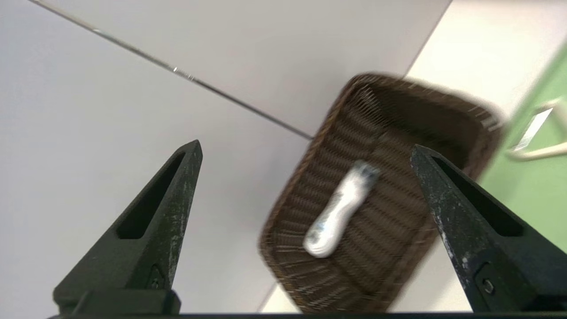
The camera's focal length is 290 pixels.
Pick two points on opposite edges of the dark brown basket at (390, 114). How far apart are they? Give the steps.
Actual size ≈ 19.0 cm
Edges: (305, 154), (435, 236)
Size in the image = sqrt((435 - 305)^2 + (236 - 154)^2) = 154 px
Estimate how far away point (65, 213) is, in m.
0.282
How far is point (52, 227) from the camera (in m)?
0.280
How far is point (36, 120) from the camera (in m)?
0.245
